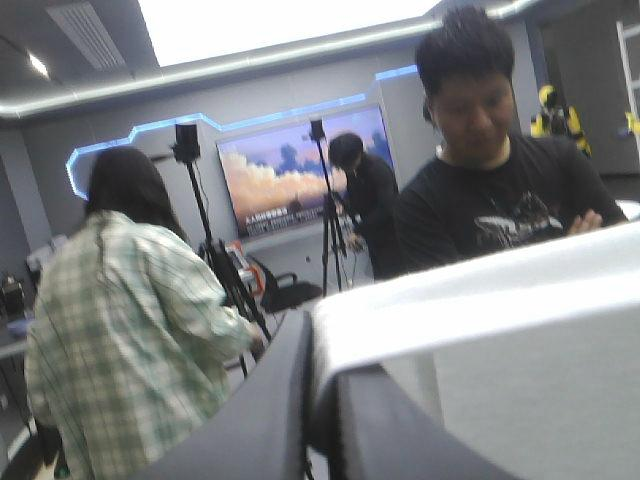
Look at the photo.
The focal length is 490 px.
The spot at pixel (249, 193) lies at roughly 165 inches from the camera.
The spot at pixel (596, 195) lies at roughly 34 inches from the camera.
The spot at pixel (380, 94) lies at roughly 171 inches from the camera.
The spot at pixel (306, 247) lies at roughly 171 inches from the camera.
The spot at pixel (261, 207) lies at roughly 167 inches from the camera.
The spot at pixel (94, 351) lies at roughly 36 inches from the camera.
